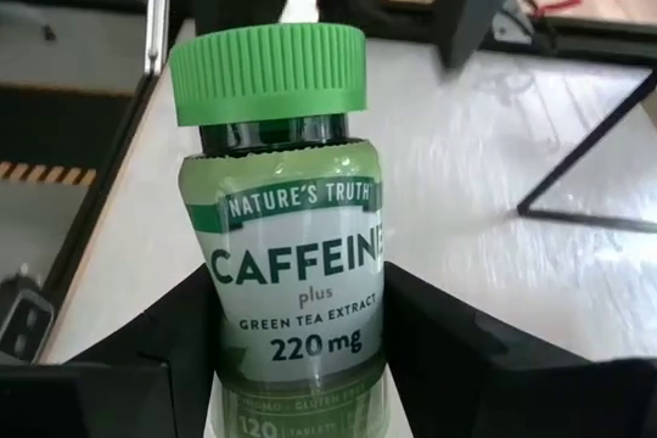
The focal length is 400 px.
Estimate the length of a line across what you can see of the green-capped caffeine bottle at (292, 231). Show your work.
Actual span ≈ 4.1 cm
Edge pixels: (197, 238), (383, 226)
Span in the image = √((383 − 197)² + (238 − 226)²) = 186 px
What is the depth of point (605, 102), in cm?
46.2
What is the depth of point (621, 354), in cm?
29.8
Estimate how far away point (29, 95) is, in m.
1.770
